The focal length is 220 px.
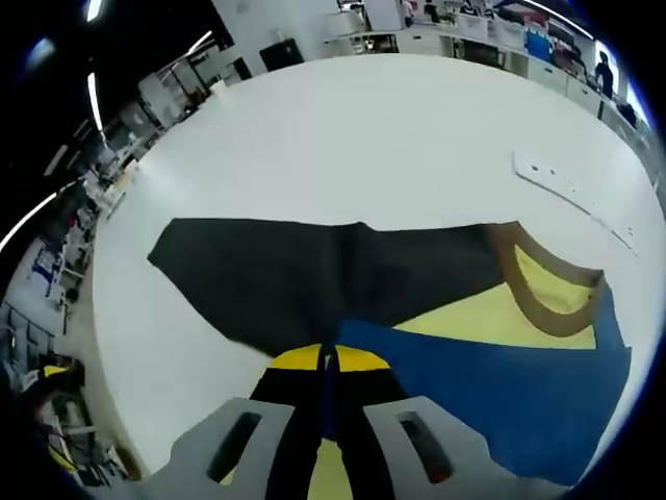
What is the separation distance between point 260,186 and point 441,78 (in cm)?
45.3

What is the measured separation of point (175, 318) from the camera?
201 mm

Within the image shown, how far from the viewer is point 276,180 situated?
0.260m

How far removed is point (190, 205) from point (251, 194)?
135 millimetres

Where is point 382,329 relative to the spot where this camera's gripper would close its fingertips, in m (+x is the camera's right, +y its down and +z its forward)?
(0.025, -0.002, 0.011)

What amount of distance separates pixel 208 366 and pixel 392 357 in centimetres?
16.2

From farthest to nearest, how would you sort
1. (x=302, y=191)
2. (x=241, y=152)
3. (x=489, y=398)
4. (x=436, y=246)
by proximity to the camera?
(x=241, y=152)
(x=302, y=191)
(x=436, y=246)
(x=489, y=398)

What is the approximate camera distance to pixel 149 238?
1.033 ft

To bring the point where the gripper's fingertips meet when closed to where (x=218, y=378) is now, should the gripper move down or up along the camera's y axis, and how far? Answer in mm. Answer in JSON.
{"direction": "down", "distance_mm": 59}

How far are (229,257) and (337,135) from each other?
212 millimetres

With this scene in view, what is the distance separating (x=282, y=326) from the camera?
0.161m

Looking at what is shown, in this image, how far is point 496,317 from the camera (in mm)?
116

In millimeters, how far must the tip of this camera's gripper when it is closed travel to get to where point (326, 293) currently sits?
45

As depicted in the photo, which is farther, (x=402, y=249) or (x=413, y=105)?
(x=413, y=105)

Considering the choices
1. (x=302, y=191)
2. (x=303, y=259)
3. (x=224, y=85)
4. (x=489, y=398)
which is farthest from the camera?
(x=224, y=85)

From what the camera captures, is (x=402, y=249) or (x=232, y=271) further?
(x=232, y=271)

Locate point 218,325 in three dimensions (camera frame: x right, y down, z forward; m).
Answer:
(-0.104, 0.070, 0.180)

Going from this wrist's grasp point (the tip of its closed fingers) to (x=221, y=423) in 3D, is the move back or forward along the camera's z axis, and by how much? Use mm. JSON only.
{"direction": "back", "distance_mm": 83}

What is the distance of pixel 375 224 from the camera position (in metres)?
0.188

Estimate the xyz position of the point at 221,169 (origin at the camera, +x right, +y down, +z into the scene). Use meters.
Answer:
(-0.186, -0.141, 0.332)

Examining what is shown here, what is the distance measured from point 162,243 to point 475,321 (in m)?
0.404

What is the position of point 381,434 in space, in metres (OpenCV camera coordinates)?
(0.014, 0.049, 0.042)

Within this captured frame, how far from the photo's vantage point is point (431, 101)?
0.906 feet

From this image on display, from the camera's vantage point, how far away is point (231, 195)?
0.907 ft

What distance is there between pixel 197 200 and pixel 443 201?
1.132ft

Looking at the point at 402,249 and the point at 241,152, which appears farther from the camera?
the point at 241,152

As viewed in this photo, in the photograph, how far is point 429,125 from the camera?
241 mm
